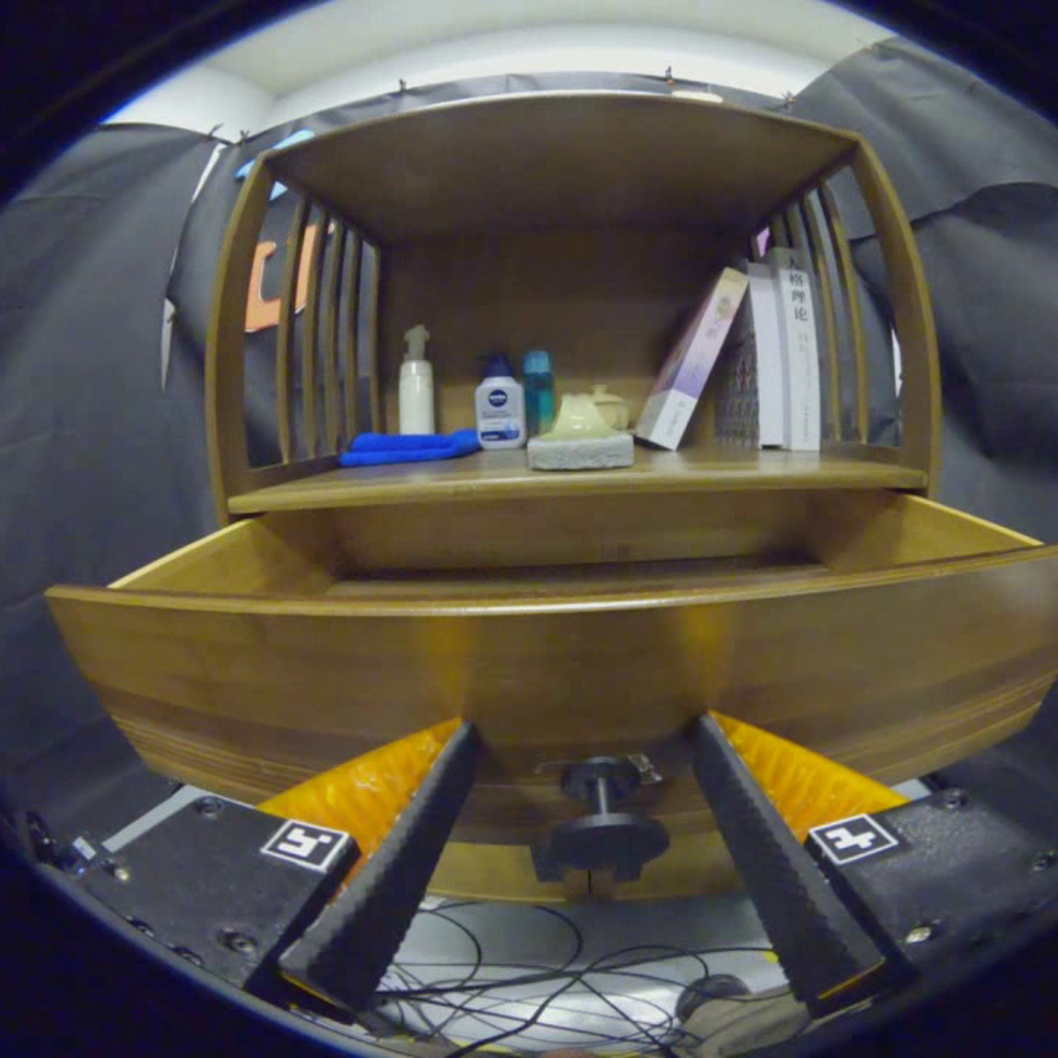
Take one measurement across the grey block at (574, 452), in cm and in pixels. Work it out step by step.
Actual span ≈ 7.0 cm
Endpoints: (528, 456), (632, 449)
Span in the image = √((632 - 528)² + (456 - 449)²) = 104 px
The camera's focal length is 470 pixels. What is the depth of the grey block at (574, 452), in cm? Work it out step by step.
Depth = focal length · actual span / span in the image = 470 · 7.0 / 104 = 31.6 cm
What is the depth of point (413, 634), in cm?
12.6
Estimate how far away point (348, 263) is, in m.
0.45
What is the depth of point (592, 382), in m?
0.60
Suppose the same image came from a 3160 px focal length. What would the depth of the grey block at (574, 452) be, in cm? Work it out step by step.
Depth = focal length · actual span / span in the image = 3160 · 7.0 / 104 = 212.7 cm
